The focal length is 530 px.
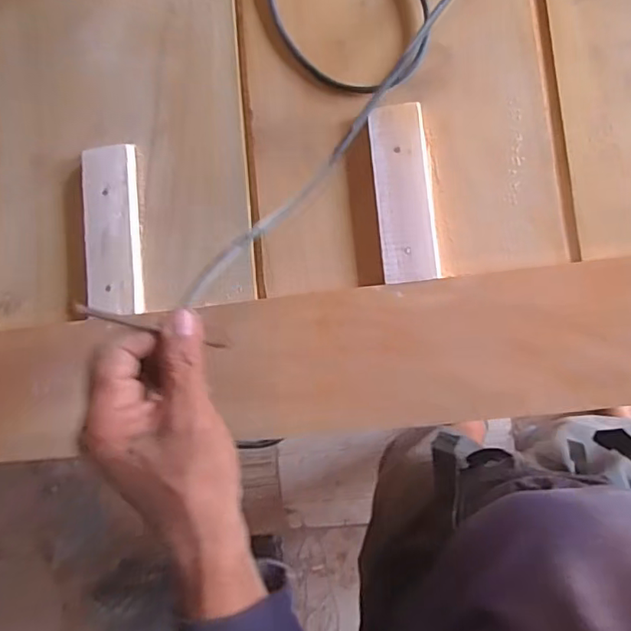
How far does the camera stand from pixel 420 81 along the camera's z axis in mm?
426

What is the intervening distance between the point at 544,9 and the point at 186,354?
38.8cm

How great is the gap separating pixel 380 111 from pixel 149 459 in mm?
301

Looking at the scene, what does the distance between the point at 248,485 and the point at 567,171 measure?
120.7 cm

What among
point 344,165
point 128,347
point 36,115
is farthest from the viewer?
point 36,115

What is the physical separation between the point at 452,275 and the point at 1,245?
422 millimetres

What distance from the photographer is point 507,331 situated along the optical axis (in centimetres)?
40.5

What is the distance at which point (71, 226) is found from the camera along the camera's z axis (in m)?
0.52

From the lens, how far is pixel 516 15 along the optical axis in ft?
1.32

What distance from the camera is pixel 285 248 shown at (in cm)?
47.1

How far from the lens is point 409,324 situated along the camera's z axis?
16.97 inches

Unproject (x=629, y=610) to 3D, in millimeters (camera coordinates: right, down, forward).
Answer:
(162, 150, 272)

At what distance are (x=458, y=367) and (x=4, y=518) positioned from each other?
1.55 metres

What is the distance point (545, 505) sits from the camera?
1.218 ft

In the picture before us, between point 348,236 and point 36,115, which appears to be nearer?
point 348,236

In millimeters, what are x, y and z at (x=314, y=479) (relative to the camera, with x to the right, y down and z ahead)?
(14, 400, 1437)

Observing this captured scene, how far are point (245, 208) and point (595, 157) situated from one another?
0.997 feet

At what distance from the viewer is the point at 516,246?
0.41 meters

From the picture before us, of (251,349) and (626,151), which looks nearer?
(626,151)

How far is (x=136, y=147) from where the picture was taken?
505 millimetres

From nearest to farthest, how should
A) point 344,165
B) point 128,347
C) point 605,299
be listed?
point 128,347 → point 605,299 → point 344,165

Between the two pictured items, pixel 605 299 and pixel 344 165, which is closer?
pixel 605 299

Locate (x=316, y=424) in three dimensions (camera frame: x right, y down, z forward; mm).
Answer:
(6, 86, 462)
